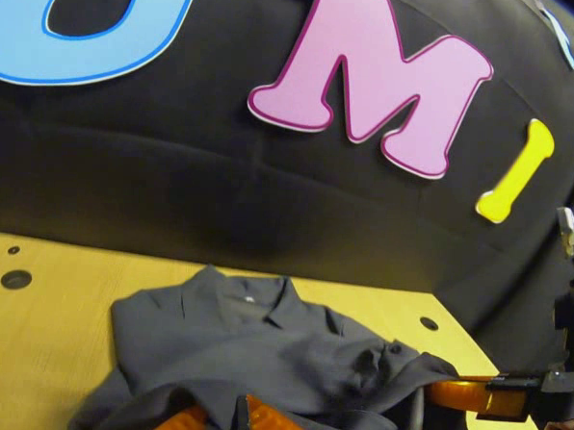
I'm checking: the garment at column 251, row 343 further than 160 millimetres from the camera? Return a boolean.
Answer: True
Quick one: point column 9, row 144 or point column 74, row 286, which is farther out from the camera?
Answer: Point column 74, row 286
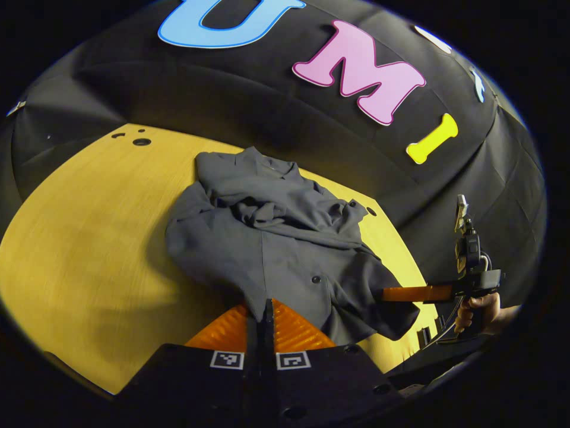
I'm checking: point column 252, row 328 further than 40 millimetres from the camera? Return a boolean.
Answer: True
Quick one: point column 401, row 174 or the grey button-up shirt at column 268, row 238, which is farther out from the camera?
Answer: Point column 401, row 174
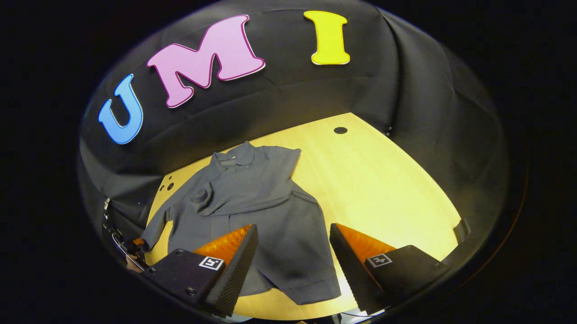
I'm checking: the wooden counter at column 387, row 189 further than 640 millimetres from the camera? Return a boolean.
Answer: False
Quick one: point column 188, row 129 or the grey shirt at column 257, row 211, which is farther out from the camera?
Answer: Point column 188, row 129
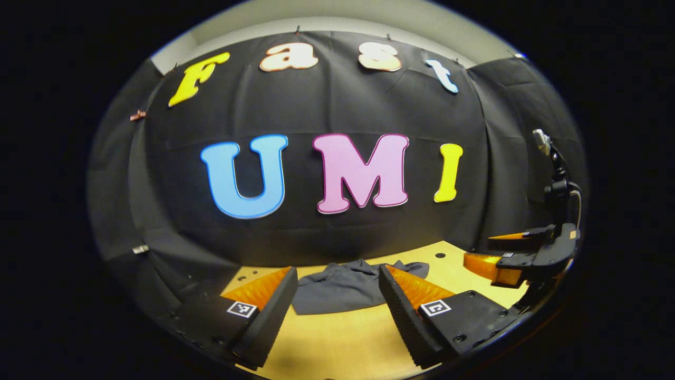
I'm checking: point column 264, row 209 further than 900 millimetres from the camera? Return a boolean.
Answer: False
Quick one: the dark grey garment at column 343, row 287 or point column 451, row 177, which is farther out from the camera?
Answer: Point column 451, row 177
